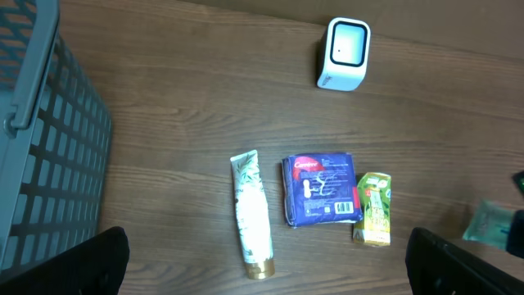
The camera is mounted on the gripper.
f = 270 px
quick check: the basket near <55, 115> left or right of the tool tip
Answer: For the basket near <55, 115>, it's left.
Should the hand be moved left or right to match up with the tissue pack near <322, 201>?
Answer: From what I can see, right.
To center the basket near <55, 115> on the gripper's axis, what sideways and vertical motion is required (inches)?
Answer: In the end effector's frame, pointing the fingers straight at the basket near <55, 115> calls for a shift of 8.7 in to the left and 0.8 in down.
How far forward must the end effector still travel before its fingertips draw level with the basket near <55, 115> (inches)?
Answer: 7.7 in along the approach axis.
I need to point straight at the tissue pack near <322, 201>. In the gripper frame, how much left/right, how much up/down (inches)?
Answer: It's 4.0 in to the right and 8.3 in down.
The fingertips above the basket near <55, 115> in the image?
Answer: No.
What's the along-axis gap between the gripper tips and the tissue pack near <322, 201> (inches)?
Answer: 11.8 in.
